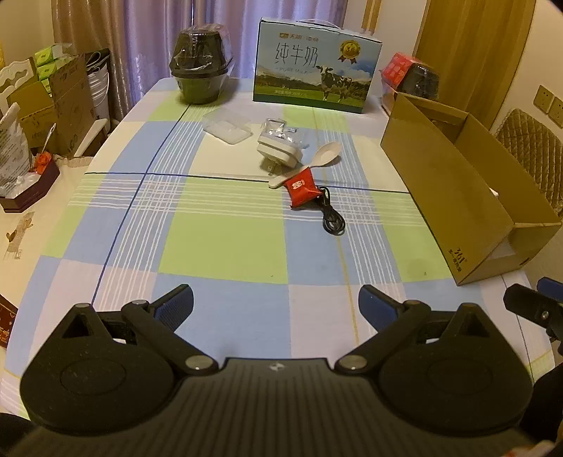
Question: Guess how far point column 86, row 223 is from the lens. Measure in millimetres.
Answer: The camera is 299 mm from point column 86, row 223.

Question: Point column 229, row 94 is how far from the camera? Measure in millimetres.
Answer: Point column 229, row 94 sits about 581 mm away.

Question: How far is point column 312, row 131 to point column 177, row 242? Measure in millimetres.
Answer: I'd say 348 mm.

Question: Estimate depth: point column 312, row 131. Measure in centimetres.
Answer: Its depth is about 50.5 cm.

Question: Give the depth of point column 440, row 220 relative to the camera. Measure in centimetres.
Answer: It's about 34.0 cm away.

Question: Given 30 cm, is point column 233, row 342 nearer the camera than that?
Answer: yes

